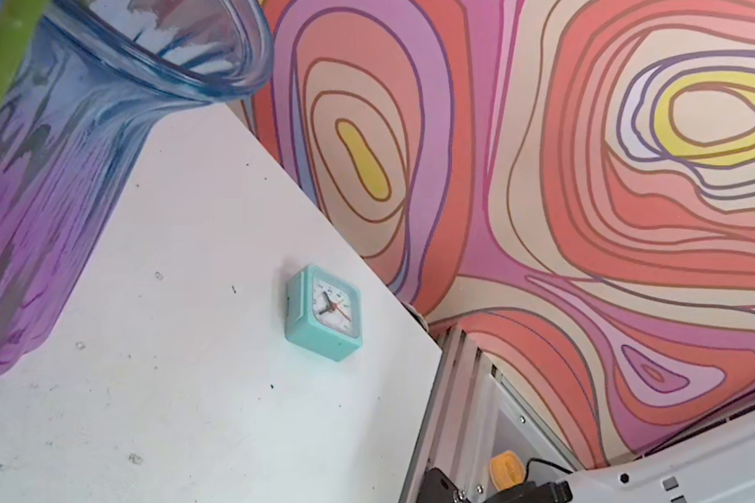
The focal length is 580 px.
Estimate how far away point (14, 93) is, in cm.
19.4
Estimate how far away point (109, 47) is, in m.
0.167
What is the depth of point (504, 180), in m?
0.614
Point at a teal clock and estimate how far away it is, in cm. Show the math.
Position in the image: (324, 304)
Edge pixels: (323, 270), (323, 355)
Span in pixels = 355 − 270 = 85 px
Real span ≈ 6.9 cm
Distance = focal length × real span / span in pixels = 580 × 6.9 / 85 = 47.1 cm
